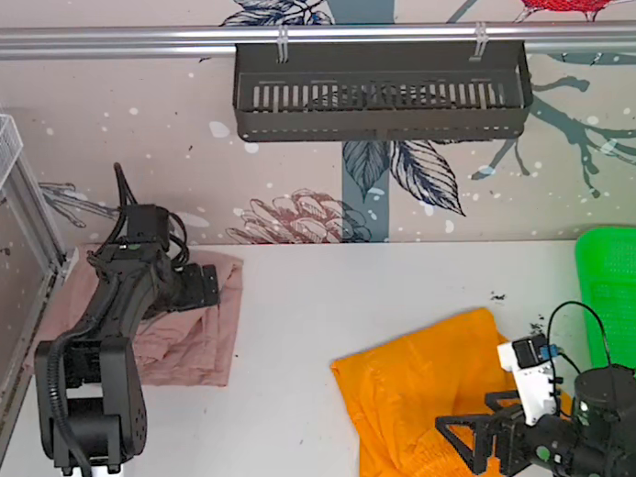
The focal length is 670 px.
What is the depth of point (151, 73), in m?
1.009
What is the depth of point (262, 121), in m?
0.918
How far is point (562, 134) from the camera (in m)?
1.096
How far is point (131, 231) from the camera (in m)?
0.910
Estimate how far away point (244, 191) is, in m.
1.175
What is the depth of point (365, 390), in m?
0.988
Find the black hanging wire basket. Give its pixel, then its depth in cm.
(304, 96), 107.6 cm
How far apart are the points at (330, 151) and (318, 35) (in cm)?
20.5
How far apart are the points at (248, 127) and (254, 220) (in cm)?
32.1
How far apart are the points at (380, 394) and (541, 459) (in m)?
0.311
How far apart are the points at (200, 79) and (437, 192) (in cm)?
45.0
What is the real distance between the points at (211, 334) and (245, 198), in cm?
26.7
